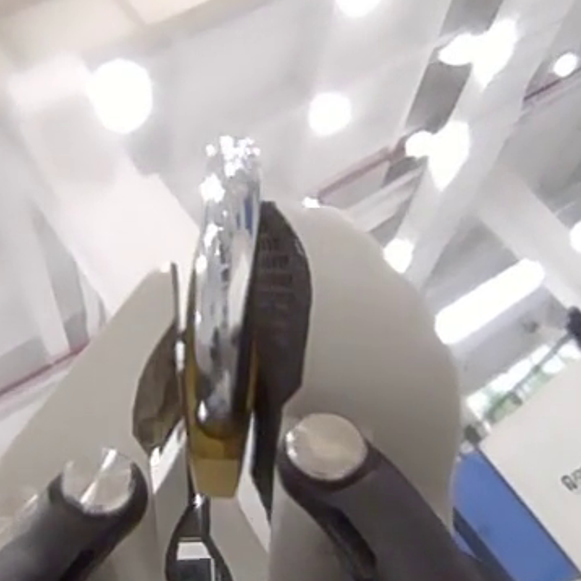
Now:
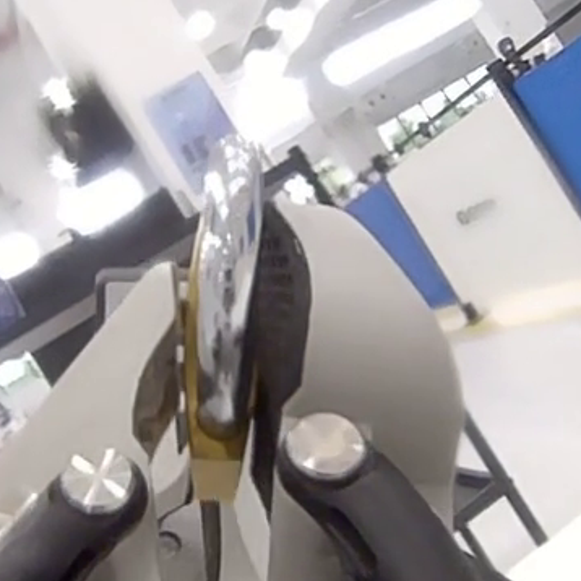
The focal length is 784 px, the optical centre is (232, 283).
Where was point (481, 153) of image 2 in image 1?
[576, 413]
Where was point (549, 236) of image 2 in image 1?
out of view
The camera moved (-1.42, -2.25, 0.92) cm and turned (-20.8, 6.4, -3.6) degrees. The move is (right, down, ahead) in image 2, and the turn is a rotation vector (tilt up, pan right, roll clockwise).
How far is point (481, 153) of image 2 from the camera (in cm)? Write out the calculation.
Match in image 1: (576, 413)
Lens distortion: small
Without the rotation = (576, 413) rotated by (20.8, -6.4, 3.6) degrees = (476, 144)
Disparity in y = 144 - 153 = -9 px, too small to triangulate
Estimated depth: about 380.6 cm
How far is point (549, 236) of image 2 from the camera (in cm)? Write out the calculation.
Match in image 1: out of view, so can't triangulate
Estimated depth: about 370.4 cm
